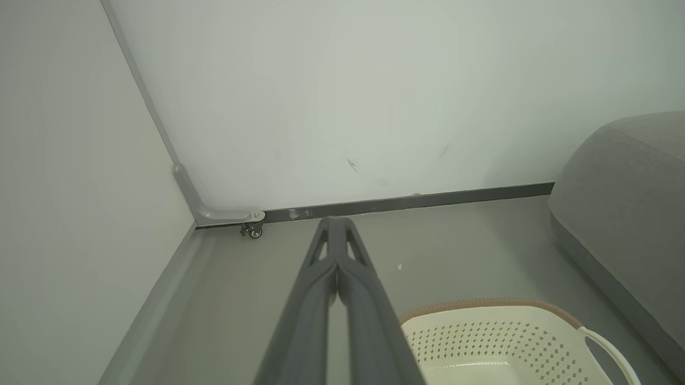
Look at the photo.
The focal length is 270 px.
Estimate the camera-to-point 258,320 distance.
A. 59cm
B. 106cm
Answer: A.
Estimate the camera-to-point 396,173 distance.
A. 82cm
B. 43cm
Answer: A.
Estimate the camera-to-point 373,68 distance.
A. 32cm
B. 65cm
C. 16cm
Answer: B.
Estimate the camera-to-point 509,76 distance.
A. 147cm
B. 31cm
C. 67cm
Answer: C.
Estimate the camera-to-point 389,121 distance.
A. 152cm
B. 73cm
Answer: B.
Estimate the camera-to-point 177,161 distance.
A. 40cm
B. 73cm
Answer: B.
